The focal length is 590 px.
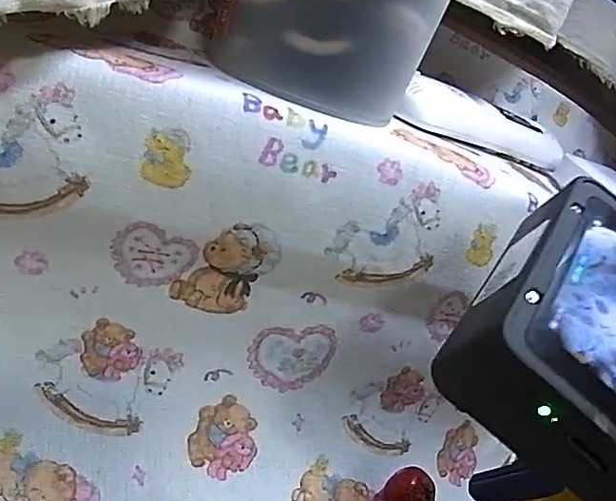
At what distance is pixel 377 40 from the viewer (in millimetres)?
201

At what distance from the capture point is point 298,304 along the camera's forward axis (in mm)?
220

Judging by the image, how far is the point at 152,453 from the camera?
8.27 inches

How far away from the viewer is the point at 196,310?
206 millimetres

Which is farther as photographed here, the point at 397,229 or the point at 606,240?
the point at 397,229

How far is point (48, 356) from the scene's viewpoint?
7.49 inches

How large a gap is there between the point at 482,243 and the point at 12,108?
181 millimetres

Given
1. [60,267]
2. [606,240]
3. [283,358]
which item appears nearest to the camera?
[606,240]

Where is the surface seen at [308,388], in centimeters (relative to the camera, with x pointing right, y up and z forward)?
(0.1, -5.7, 23.9)

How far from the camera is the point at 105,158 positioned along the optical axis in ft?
0.551

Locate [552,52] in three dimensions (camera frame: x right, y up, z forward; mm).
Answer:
(169, 139, 358)

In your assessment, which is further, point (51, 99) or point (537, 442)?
point (51, 99)

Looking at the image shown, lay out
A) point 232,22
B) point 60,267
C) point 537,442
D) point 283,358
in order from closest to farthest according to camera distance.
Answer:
point 537,442 < point 60,267 < point 232,22 < point 283,358

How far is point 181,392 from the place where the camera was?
0.708 ft

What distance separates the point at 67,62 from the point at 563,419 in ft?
0.524

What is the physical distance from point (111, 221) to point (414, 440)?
18.0 centimetres

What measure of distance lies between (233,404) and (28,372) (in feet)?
0.269

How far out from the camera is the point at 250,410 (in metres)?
0.230

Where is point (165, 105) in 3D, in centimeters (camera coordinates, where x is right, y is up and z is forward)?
(-4.1, 4.5, 17.1)

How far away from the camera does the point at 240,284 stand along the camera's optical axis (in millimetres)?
207

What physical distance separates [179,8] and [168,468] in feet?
0.657

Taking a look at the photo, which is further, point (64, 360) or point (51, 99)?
point (64, 360)

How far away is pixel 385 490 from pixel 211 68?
0.186 metres
